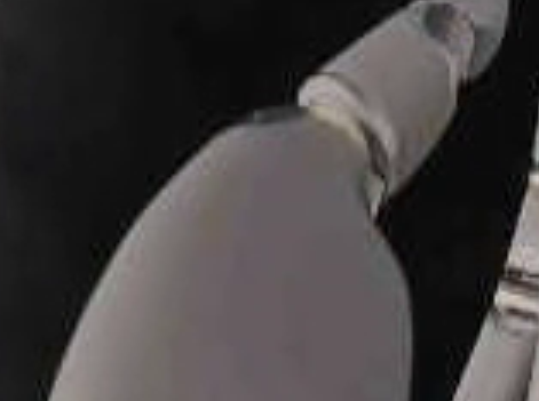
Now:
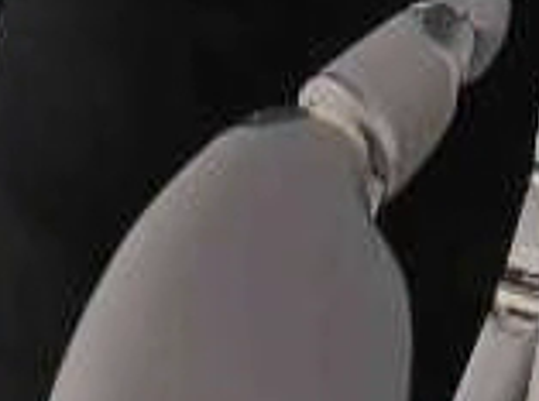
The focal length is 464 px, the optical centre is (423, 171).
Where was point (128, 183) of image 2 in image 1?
[125, 152]
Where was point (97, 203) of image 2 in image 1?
[94, 173]
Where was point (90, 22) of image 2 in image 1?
out of view
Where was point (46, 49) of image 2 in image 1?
[41, 22]
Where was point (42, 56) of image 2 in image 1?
[38, 29]
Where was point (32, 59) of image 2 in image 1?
[27, 33]
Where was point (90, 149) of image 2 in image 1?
[87, 119]
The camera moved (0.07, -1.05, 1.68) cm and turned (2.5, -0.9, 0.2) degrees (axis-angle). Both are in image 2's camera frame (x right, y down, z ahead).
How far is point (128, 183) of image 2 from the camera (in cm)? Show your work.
In image 1: (125, 152)
Lens distortion: too large to triangulate
Depth ≈ 79.1 cm
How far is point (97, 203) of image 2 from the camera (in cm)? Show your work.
In image 1: (94, 173)
Lens distortion: too large to triangulate
Depth ≈ 79.7 cm
